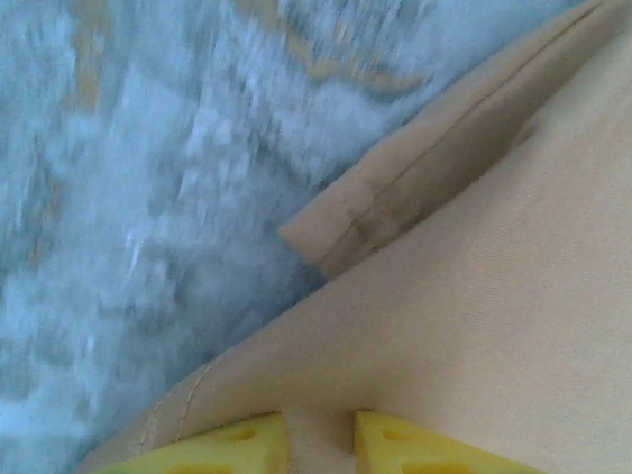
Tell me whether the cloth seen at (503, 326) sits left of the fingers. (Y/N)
N
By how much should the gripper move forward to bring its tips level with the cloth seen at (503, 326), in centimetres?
1.2 cm
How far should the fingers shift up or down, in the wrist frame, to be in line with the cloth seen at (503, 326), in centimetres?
2.0 cm up
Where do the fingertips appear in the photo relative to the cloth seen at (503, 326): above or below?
below
